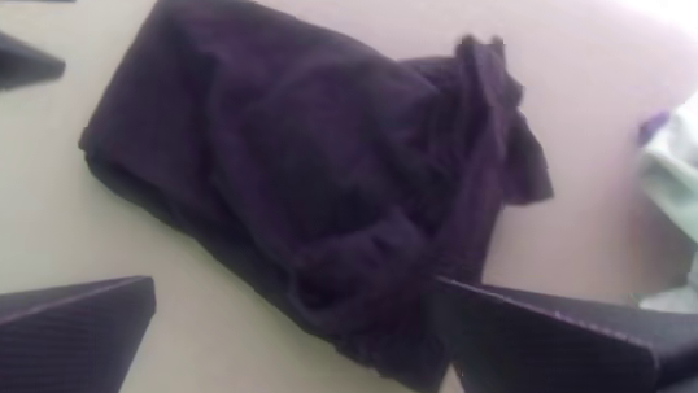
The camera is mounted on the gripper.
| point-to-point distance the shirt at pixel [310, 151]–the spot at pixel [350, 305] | 88 mm |
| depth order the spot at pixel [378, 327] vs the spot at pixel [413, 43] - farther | The spot at pixel [413, 43] |
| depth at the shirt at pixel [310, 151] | 250 mm |
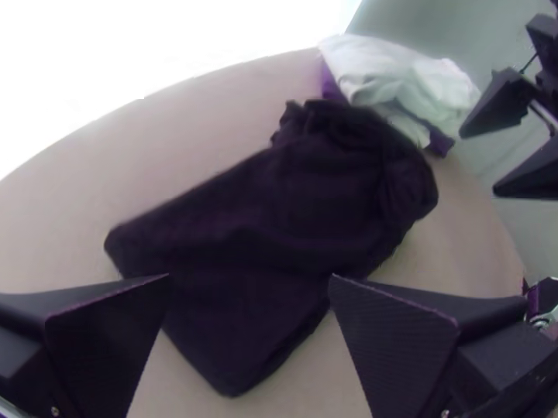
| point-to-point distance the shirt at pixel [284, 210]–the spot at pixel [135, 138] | 188 mm |
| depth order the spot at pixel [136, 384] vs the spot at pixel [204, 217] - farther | The spot at pixel [204, 217] |
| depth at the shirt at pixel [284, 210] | 242 mm |
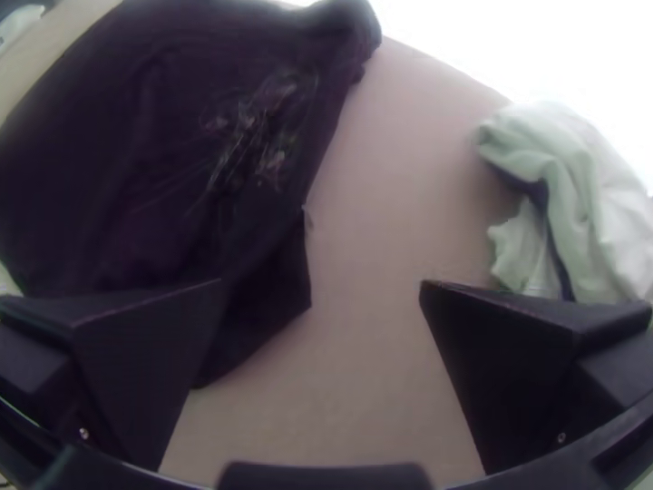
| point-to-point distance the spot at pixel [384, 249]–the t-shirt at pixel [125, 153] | 275 mm |
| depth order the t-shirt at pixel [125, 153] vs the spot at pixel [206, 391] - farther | The t-shirt at pixel [125, 153] |
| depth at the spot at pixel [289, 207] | 242 mm |
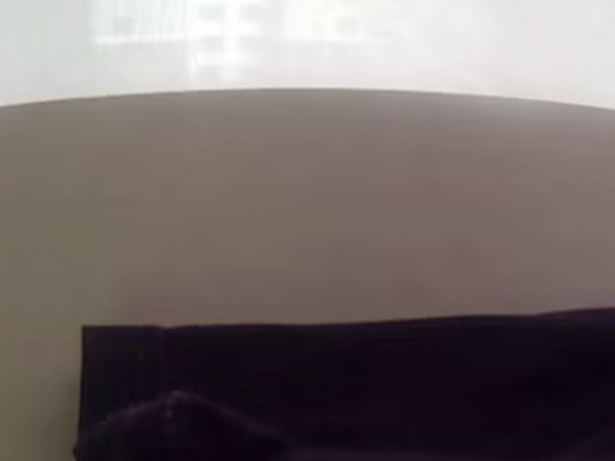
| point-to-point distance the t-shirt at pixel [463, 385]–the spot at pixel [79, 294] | 149 mm |
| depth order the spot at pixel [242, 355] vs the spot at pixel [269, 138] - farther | The spot at pixel [269, 138] |
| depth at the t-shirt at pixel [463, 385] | 233 mm |
